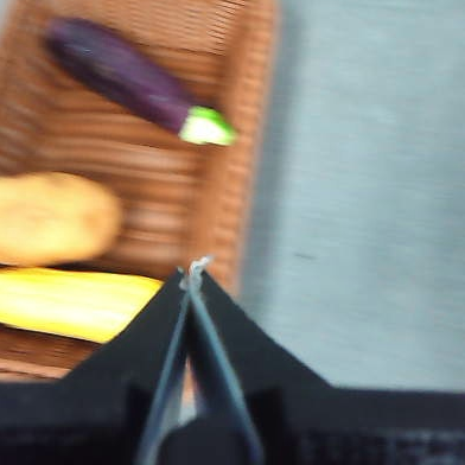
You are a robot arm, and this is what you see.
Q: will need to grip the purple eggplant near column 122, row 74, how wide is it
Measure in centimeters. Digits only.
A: 3.9
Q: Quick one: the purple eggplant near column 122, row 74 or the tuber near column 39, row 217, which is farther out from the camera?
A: purple eggplant
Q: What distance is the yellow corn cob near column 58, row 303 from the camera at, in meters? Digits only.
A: 0.313
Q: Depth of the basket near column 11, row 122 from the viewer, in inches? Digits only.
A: 15.0
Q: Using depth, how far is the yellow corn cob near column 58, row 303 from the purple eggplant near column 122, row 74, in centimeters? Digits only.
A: 15.9
